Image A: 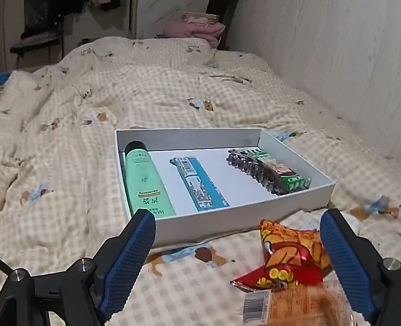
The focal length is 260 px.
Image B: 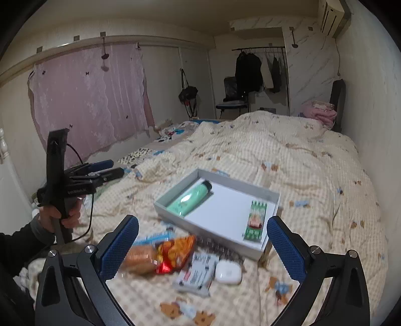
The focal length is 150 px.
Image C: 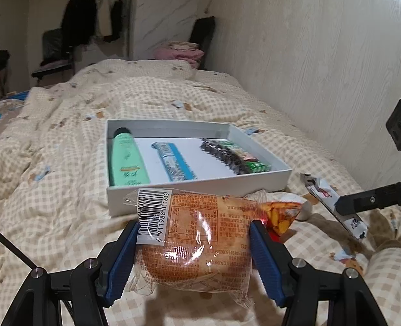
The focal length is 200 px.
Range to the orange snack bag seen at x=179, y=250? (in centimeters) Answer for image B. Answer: 23 cm
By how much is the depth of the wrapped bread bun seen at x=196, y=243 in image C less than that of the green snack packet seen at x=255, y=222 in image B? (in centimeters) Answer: 22 cm
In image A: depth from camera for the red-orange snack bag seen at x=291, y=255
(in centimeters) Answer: 19 cm
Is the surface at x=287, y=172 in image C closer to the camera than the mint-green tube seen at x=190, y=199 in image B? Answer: yes
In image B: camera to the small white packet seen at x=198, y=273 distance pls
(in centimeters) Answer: 20 cm
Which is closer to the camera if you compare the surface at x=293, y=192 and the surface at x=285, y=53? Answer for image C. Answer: the surface at x=293, y=192
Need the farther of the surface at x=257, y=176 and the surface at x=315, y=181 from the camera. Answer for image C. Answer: the surface at x=257, y=176
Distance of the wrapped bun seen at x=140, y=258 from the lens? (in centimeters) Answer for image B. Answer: 21 cm
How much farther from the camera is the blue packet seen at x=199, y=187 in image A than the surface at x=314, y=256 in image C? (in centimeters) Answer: 16 cm
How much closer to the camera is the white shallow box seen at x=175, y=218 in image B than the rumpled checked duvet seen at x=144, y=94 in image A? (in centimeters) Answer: 21 cm
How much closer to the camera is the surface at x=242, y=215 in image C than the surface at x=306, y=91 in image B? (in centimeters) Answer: 136 cm
